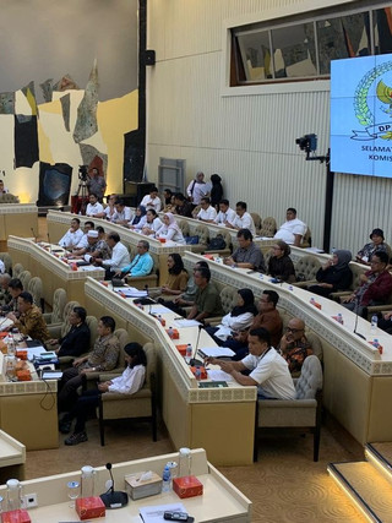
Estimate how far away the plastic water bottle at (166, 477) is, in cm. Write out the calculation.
Edges: (167, 463), (166, 491)
Actual size across the line of sight ≈ 17.1 cm
Size in pixels = √((167 − 166)² + (491 − 463)²) = 28 px
Focal length ≈ 730 px
Distance = focal length × actual size / size in pixels = 730 × 17.1 / 28 = 445.8 cm
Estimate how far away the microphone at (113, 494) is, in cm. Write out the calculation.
Edges: (105, 464), (126, 505)
Actual size across the line of sight ≈ 27.4 cm
Size in pixels = √((126 − 105)² + (505 − 464)²) = 46 px
Distance = focal length × actual size / size in pixels = 730 × 27.4 / 46 = 434.8 cm
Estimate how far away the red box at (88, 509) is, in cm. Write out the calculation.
Edges: (74, 508), (105, 508)
Actual size across the line of sight ≈ 17.7 cm
Size in pixels = 105 − 74 = 31 px
Distance = focal length × actual size / size in pixels = 730 × 17.7 / 31 = 416.8 cm
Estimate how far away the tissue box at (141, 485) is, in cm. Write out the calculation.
Edges: (124, 485), (163, 485)
Actual size across the line of sight ≈ 23.3 cm
Size in pixels = 163 − 124 = 39 px
Distance = focal length × actual size / size in pixels = 730 × 23.3 / 39 = 436.1 cm
